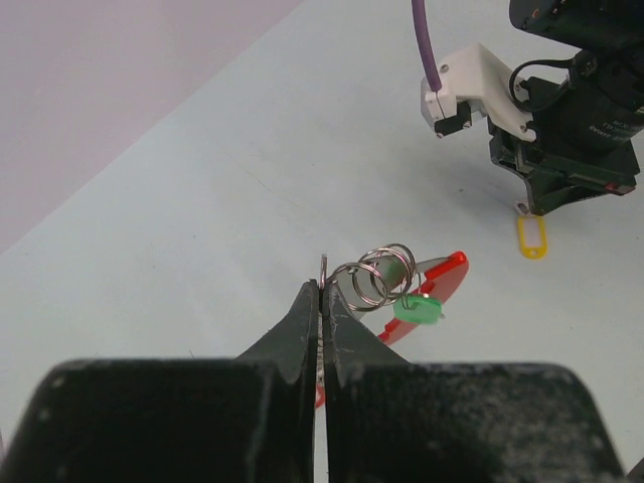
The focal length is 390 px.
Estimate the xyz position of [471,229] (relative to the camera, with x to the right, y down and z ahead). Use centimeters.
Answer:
(14.3, -1.4, 38.4)

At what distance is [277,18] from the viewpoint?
0.580 metres

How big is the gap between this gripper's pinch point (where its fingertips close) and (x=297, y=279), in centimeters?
27.0

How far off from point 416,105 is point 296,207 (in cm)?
18.9

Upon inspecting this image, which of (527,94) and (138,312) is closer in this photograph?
(527,94)

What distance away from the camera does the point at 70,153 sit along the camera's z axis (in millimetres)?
503

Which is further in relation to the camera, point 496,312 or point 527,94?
point 496,312

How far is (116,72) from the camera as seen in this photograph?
1.587 feet

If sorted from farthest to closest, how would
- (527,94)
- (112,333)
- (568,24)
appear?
(112,333) > (527,94) > (568,24)

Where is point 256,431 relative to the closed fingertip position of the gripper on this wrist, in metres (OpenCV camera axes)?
(-0.004, -0.002, -0.117)

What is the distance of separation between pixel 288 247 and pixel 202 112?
271mm

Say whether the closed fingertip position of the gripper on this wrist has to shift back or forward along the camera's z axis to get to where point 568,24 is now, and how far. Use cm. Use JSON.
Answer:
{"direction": "forward", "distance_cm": 5.9}

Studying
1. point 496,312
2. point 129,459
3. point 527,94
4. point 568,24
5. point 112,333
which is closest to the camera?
point 129,459

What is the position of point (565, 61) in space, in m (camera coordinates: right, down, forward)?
(0.173, -0.132, 0.282)

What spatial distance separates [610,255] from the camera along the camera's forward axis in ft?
1.100

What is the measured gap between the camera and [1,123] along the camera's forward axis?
0.439 meters

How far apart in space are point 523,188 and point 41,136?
0.551m

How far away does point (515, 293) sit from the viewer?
1.135ft

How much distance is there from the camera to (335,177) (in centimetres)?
45.7

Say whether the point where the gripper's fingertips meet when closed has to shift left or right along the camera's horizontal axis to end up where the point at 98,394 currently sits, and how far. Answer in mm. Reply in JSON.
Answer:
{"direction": "left", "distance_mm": 17}

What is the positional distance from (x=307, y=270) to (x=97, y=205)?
334 mm

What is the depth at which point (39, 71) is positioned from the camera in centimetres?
43.4

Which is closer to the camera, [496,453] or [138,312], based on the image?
[496,453]

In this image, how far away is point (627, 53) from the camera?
22.3 cm

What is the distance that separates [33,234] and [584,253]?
672mm

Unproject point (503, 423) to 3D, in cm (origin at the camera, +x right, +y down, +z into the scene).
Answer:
(1.4, 1.4, 3.1)

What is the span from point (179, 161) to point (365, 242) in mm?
296
